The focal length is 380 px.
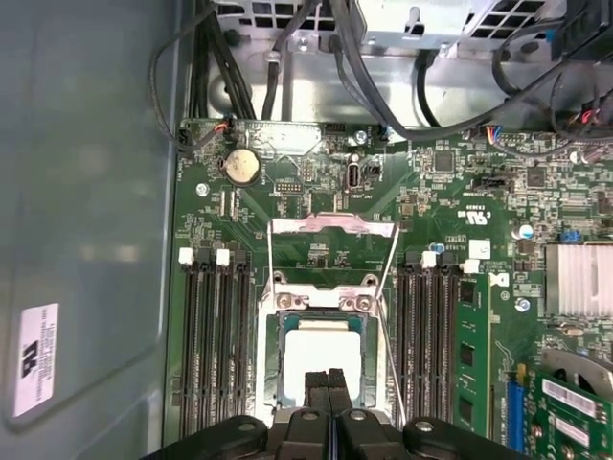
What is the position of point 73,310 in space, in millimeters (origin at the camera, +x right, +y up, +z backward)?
(-80, -26, -130)

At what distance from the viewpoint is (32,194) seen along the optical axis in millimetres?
107

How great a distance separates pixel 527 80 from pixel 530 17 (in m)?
0.04

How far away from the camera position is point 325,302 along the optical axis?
0.22 meters

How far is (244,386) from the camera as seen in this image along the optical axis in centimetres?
21.9

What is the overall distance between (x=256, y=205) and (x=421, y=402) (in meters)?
0.15

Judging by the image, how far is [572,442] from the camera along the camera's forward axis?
176 mm

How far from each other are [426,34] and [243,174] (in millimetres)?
119

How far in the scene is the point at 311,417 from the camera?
10.9 centimetres

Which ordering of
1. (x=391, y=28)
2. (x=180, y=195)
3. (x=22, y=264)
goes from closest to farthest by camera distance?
1. (x=22, y=264)
2. (x=391, y=28)
3. (x=180, y=195)

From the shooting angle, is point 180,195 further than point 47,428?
Yes

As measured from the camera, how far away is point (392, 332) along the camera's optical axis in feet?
0.73

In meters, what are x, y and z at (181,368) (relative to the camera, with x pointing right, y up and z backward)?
(-0.070, -0.077, -0.216)

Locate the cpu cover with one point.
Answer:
(330, 225)

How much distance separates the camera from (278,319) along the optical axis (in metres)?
0.22

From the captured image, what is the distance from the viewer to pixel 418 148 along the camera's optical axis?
0.23 meters

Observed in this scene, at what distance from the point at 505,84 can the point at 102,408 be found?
0.876 feet

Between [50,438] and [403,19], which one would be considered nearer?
[50,438]
